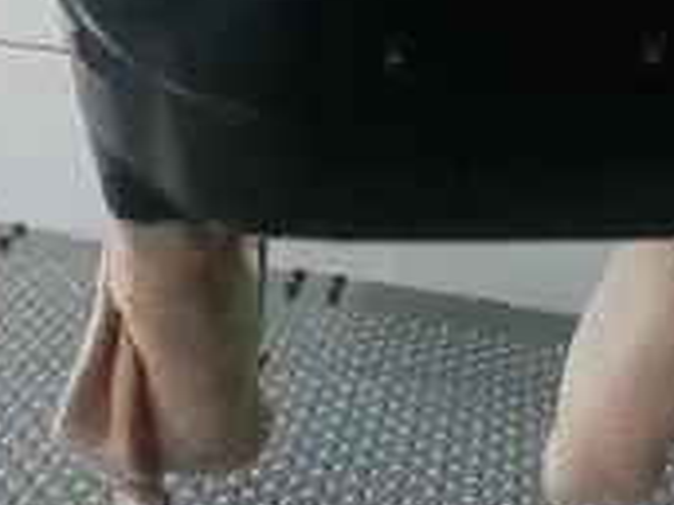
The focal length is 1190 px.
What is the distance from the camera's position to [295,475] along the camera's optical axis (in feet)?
2.012

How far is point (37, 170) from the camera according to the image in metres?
1.368

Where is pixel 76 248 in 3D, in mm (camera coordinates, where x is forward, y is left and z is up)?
(867, 189, 2)

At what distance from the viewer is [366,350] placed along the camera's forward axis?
2.493ft

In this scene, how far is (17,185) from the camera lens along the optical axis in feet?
4.522

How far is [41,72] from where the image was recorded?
1323 mm

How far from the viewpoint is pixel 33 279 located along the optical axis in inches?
31.89

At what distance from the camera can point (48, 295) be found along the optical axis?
79.0 centimetres

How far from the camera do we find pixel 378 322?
805 millimetres

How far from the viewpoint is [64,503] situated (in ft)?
1.865

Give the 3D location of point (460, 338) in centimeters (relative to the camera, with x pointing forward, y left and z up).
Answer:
(79.2, -8.3, -5.8)

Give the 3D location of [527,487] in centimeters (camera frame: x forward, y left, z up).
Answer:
(62.5, -10.1, -12.5)
